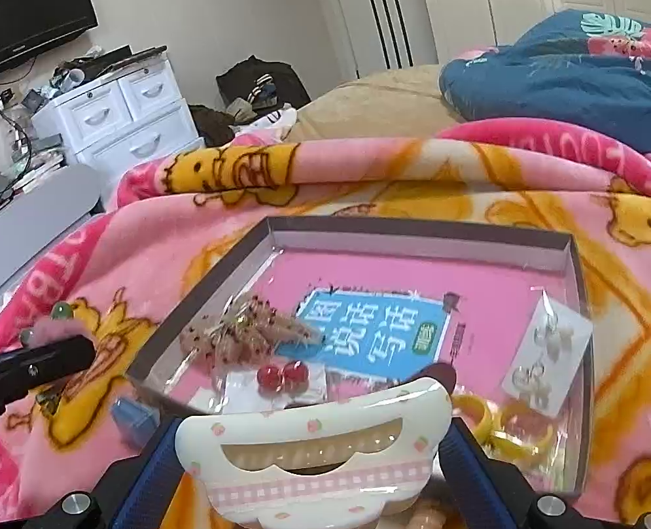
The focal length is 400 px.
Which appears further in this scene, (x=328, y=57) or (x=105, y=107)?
(x=328, y=57)

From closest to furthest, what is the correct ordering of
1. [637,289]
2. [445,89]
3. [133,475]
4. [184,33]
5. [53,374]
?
[133,475] → [53,374] → [637,289] → [445,89] → [184,33]

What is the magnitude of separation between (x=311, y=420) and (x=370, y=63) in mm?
3556

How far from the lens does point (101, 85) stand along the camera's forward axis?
1.20 metres

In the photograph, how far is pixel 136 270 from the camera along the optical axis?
1.546ft

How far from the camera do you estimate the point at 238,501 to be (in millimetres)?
85

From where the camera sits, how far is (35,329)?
0.17 metres

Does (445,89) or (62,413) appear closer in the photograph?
(62,413)

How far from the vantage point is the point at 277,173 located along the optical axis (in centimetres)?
50.8

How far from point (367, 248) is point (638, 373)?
267mm

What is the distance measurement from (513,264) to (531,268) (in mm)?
17

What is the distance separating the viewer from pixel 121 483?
71 mm

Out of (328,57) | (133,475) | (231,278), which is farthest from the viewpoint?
(328,57)

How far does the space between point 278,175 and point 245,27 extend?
228.4 cm

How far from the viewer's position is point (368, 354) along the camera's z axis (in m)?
0.28

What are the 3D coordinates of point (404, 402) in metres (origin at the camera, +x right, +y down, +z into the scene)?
(0.020, 0.035, 0.096)

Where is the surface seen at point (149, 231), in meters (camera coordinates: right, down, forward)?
(-0.236, -0.049, 0.506)

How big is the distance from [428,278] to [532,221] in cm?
14.4

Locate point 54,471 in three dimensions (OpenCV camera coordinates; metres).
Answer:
(-0.213, 0.153, 0.229)

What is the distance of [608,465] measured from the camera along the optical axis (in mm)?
168

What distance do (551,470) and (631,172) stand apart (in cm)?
37.5

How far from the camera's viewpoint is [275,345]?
29.2 cm

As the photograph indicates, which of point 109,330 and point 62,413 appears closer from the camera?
point 62,413
